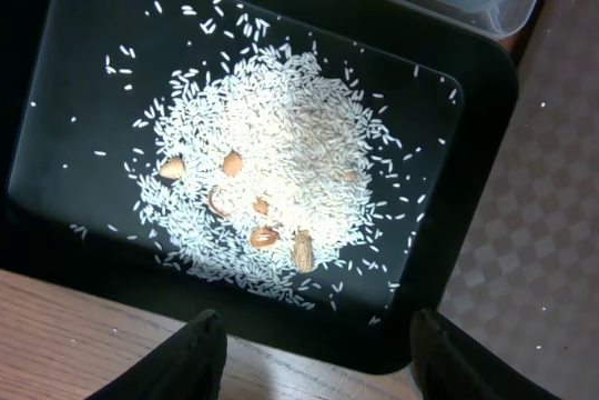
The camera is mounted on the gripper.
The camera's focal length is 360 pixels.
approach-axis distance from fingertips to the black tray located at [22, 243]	105 mm.
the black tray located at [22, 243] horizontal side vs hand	Left.
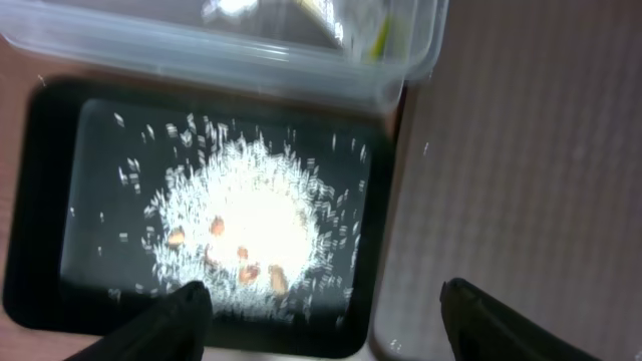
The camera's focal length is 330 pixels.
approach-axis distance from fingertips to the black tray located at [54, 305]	118 mm.
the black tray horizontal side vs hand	Left.
